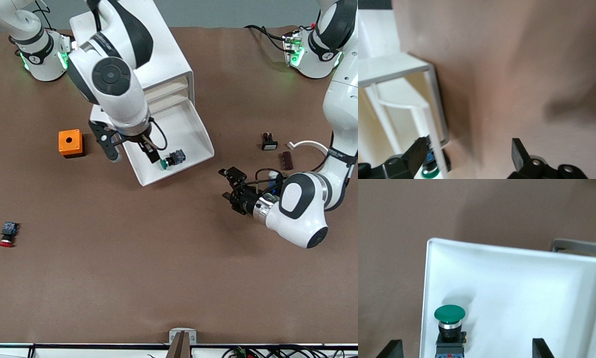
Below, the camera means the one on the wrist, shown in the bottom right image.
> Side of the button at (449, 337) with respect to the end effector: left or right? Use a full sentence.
The button at (449, 337) is positioned to the gripper's left.
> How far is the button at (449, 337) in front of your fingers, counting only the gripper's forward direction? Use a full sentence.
The remaining forward travel before the fingers are even with the button at (449, 337) is 9.9 cm.
